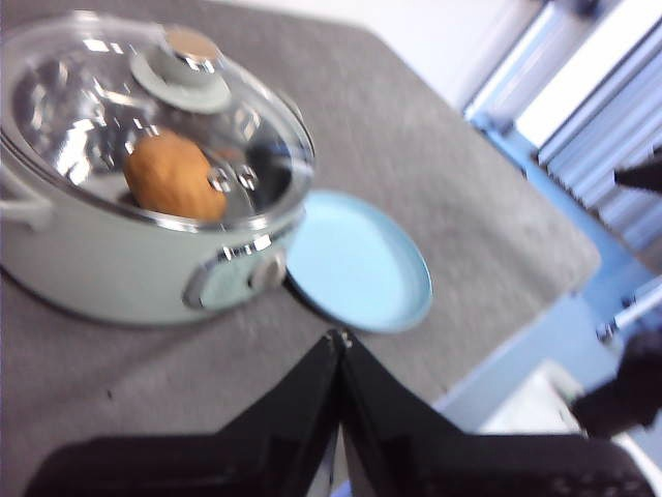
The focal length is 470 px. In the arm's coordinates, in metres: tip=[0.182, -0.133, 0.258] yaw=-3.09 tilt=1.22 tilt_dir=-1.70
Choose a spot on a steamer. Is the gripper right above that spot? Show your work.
Steamer: pixel (115, 260)
Where the gripper would land: below the picture
Gap right in the picture ≈ -0.084 m
Gap up in the picture ≈ 0.136 m
Picture right, in the arm's axes = (cos(yaw), sin(yaw)) = (cos(-3.09), sin(-3.09)) = (-0.999, -0.052)
Picture up, in the arm's axes = (-sin(yaw), cos(yaw)) = (0.052, -0.999)
Move = gap right · picture right + gap up · picture up = -0.084 · (-0.999, -0.052) + 0.136 · (0.052, -0.999) = (0.091, -0.131) m
New position = tip + move = (0.182, -0.133) + (0.091, -0.131) = (0.273, -0.264) m
Distance to move = √(0.091² + (-0.131)²) = 0.160 m
Lined up (within 0.02 m)? 0.160 ≥ 0.02, so no
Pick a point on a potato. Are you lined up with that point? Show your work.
Potato: pixel (174, 176)
Where the gripper would land: below the picture
Gap right in the picture ≈ -0.072 m
Gap up in the picture ≈ 0.227 m
Picture right, in the arm's axes = (cos(yaw), sin(yaw)) = (cos(-3.09), sin(-3.09)) = (-0.999, -0.052)
Picture up, in the arm's axes = (-sin(yaw), cos(yaw)) = (0.052, -0.999)
Move = gap right · picture right + gap up · picture up = -0.072 · (-0.999, -0.052) + 0.227 · (0.052, -0.999) = (0.084, -0.223) m
New position = tip + move = (0.182, -0.133) + (0.084, -0.223) = (0.266, -0.356) m
Distance to move = √(0.084² + (-0.223)²) = 0.238 m
Lined up (within 0.02 m)? 0.238 ≥ 0.02, so no
